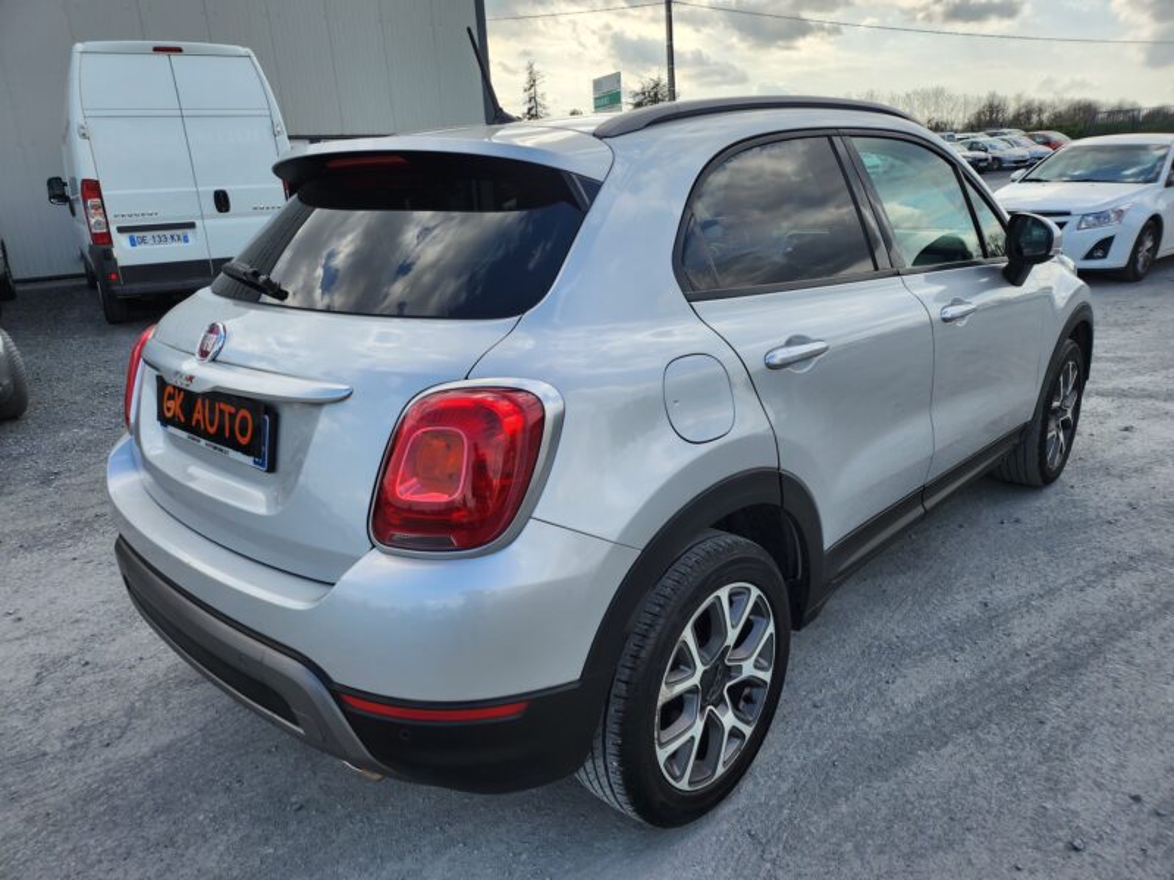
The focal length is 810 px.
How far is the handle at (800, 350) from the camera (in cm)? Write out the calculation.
Endpoints: (764, 364), (828, 344)
Physical size ≈ 14.2 cm
Apparent size = sqrt((828 - 764)^2 + (364 - 344)^2) = 67 px
Depth = focal length * physical size / apparent size = 810 * 14.2 / 67 = 171.7 cm
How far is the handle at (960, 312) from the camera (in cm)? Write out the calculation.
Endpoints: (940, 319), (974, 303)
Physical size ≈ 11.1 cm
Apparent size = sqrt((974 - 940)^2 + (319 - 303)^2) = 38 px
Depth = focal length * physical size / apparent size = 810 * 11.1 / 38 = 236.6 cm
